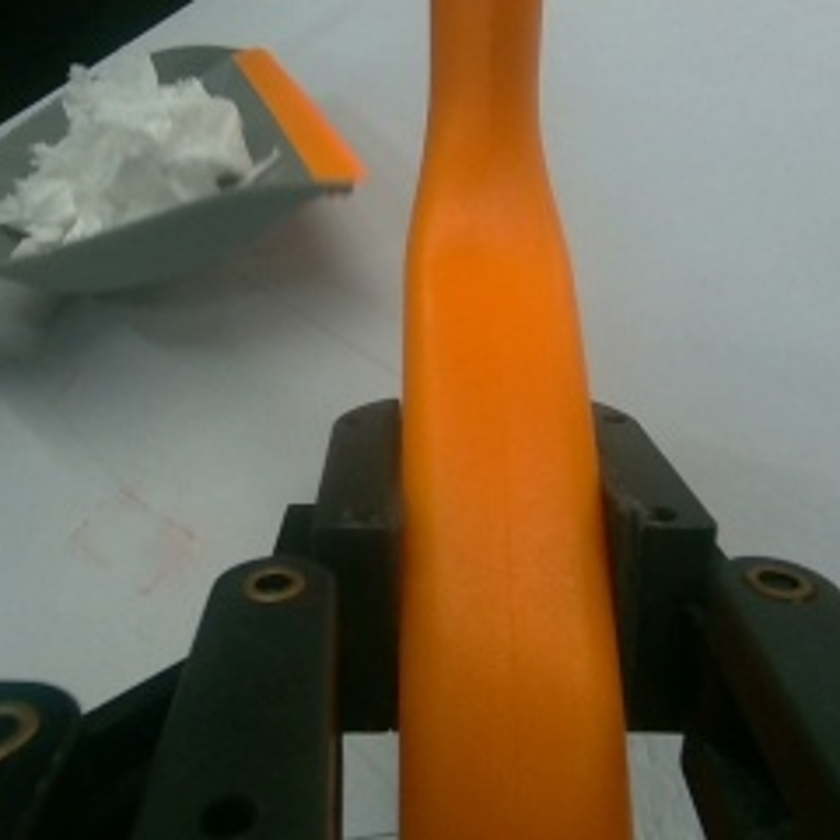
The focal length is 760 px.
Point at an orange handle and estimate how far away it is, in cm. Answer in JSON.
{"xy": [509, 705], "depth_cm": 7.3}
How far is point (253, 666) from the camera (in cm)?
6.1
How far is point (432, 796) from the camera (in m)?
0.071
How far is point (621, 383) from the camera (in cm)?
23.1
